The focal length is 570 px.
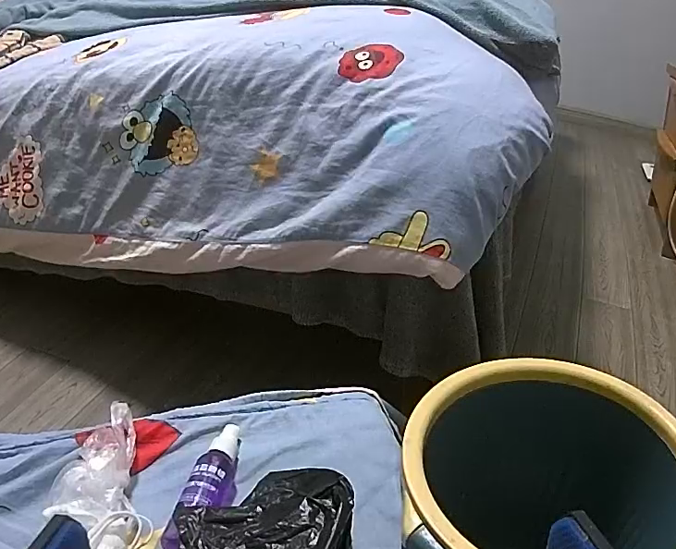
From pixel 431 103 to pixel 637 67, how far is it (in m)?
2.68

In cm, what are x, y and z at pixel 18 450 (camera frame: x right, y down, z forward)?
(-27.5, 14.2, 41.4)

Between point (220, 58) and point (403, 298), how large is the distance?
408 millimetres

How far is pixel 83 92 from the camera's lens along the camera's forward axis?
821 millimetres

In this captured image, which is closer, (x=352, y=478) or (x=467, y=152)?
(x=352, y=478)

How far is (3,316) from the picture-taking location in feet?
3.48

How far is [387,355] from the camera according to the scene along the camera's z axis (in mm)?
700

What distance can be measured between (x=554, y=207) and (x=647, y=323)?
632 millimetres

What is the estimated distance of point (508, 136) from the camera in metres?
0.53

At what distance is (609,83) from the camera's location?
269.0 cm

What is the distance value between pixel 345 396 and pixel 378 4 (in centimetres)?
60.3

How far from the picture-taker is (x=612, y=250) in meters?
1.37

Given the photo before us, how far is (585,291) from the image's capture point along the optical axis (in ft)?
3.86

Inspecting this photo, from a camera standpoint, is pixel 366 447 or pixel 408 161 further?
pixel 408 161

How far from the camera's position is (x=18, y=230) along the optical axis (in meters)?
0.90

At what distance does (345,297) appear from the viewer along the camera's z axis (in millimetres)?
718

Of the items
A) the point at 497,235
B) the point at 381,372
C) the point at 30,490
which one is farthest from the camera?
the point at 381,372

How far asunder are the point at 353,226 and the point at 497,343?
272mm

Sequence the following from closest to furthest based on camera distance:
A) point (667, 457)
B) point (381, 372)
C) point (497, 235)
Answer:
point (667, 457)
point (497, 235)
point (381, 372)

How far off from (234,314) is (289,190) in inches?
18.29

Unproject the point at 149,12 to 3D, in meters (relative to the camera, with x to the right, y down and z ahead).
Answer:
(-0.385, -0.568, 1.069)

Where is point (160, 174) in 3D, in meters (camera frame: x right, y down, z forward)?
(-0.244, -0.145, 0.761)
